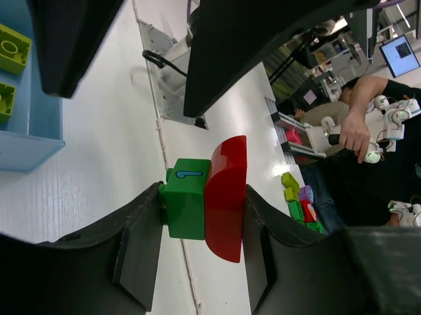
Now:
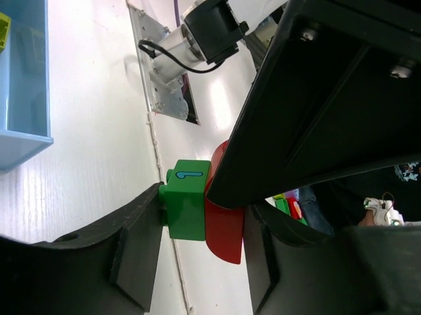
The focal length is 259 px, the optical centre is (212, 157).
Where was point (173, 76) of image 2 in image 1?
[181, 84]
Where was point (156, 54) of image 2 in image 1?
[164, 64]
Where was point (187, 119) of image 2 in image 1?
[196, 124]
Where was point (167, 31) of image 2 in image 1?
[175, 42]
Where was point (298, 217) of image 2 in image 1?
[313, 220]
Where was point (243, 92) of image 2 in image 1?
[253, 97]
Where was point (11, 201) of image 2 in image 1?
[32, 200]
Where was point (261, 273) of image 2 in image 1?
on the gripper
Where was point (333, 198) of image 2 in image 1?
[351, 201]
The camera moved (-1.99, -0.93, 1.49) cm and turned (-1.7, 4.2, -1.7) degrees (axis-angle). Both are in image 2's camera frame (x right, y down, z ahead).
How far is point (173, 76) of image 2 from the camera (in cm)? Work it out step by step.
In image 1: (181, 84)
Lens distortion: small
Without the rotation = (181, 84) rotated by (1.7, -4.2, 1.7) degrees = (164, 74)
Parallax in x = 164 - 173 = -9 px, too small to triangulate
Estimated depth ≈ 43.4 cm
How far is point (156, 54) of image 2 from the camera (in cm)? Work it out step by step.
In image 1: (164, 64)
Lens distortion: small
Without the rotation = (164, 64) rotated by (1.7, -4.2, 1.7) degrees = (146, 52)
Parallax in x = 146 - 156 = -10 px
Pixels from centre = 146 - 212 = -66 px
Depth = (focal length * move right - pixels from centre * move ahead) / parallax = (259 * (-1.99) - (-66) * 1.49) / (-10) = (-515.41 - (-98.34)) / (-10) = -417.07 / (-10) = 41.7 cm
